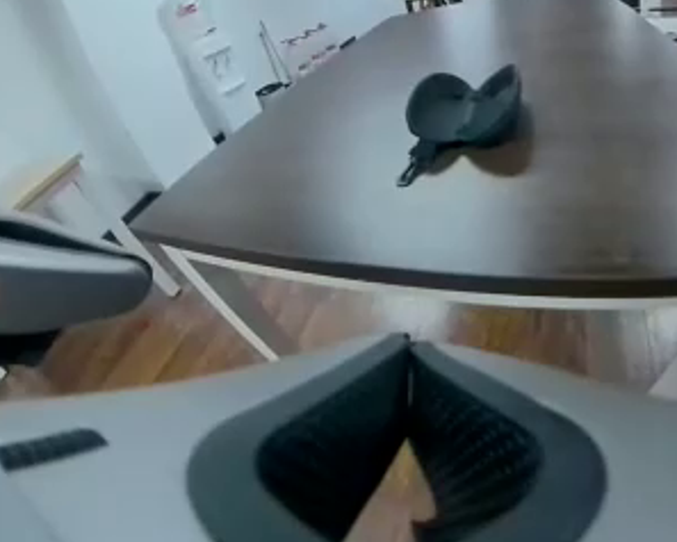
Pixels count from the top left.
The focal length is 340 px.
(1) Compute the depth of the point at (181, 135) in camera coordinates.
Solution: 220.1 centimeters
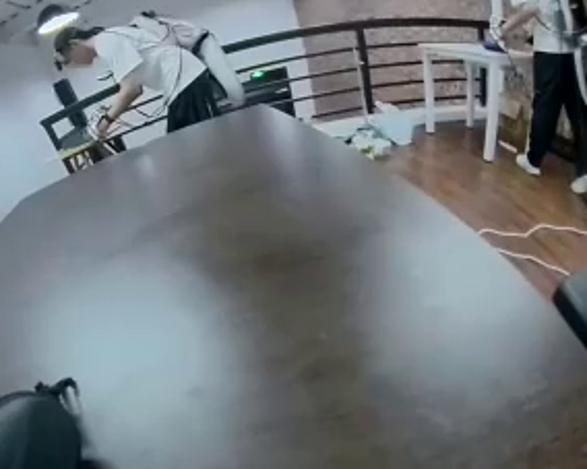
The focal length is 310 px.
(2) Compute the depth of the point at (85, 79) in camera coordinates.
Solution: 480.9 centimeters
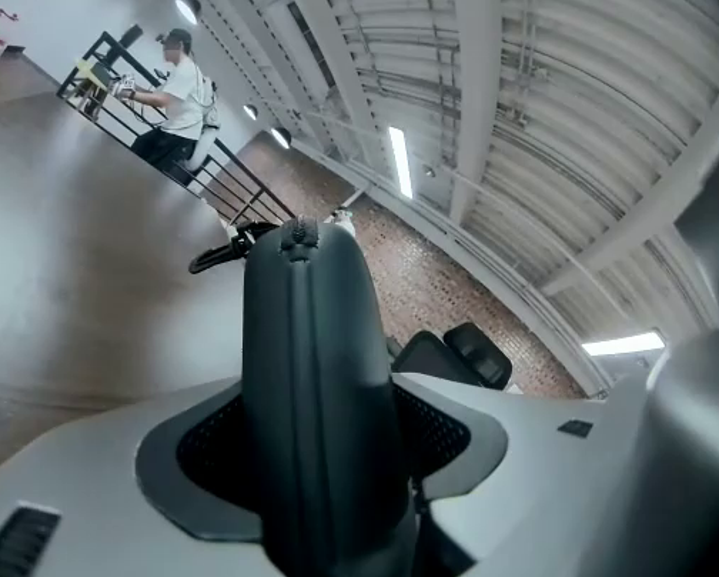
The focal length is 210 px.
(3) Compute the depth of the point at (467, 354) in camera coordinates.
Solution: 91.4 centimeters
